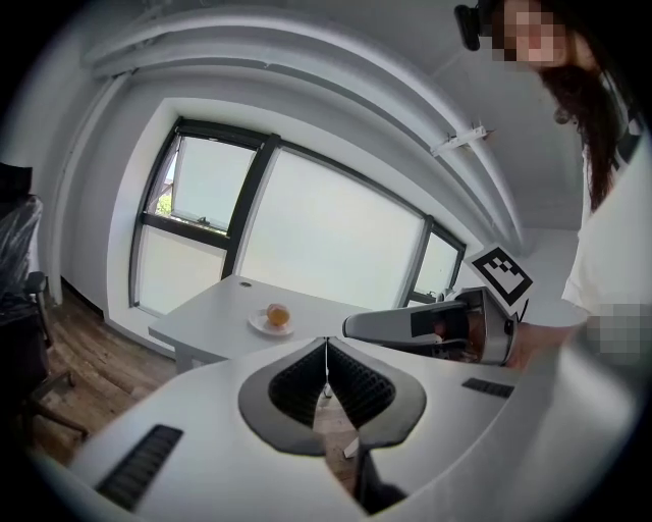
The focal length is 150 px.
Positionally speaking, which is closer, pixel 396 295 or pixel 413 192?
pixel 413 192

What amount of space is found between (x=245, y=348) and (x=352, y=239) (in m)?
1.170

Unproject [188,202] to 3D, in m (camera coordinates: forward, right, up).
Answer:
(1.030, -1.204, 0.516)

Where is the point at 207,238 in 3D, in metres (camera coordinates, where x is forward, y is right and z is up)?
(0.930, -0.851, 0.166)

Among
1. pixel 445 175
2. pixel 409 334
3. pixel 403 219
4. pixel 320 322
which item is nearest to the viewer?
pixel 409 334

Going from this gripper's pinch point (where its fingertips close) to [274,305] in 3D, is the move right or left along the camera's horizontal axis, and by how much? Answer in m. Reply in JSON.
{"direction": "left", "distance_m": 0.171}

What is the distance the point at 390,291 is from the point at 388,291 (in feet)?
0.092

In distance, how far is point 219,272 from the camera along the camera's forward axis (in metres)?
1.044

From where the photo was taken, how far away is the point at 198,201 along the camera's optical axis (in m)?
1.045

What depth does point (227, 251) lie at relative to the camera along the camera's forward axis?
3.206 ft

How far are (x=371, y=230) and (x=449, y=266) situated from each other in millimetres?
1323

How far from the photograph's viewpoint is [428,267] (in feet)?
5.229

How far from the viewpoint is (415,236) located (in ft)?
4.974

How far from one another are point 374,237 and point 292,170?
90.9cm

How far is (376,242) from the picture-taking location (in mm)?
1390

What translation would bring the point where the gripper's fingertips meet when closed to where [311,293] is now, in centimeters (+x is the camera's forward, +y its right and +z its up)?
(117.6, -13.9, -21.9)

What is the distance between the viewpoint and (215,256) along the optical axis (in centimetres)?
102.0

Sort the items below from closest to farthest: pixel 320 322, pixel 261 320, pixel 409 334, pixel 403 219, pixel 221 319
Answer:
pixel 409 334
pixel 221 319
pixel 261 320
pixel 320 322
pixel 403 219

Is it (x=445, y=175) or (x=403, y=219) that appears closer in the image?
(x=445, y=175)

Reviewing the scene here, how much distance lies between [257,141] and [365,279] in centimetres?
149.0

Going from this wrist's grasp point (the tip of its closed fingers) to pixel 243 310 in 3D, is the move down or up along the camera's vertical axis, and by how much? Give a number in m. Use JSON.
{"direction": "down", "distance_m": 0.111}

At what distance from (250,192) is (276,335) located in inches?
38.91

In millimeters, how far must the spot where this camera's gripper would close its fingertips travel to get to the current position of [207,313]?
439

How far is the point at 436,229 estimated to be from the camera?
1.508 meters

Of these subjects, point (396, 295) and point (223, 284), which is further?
point (396, 295)

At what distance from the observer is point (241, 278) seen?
74.7 centimetres

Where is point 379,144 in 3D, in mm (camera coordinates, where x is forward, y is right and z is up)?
(916, 379, 842)
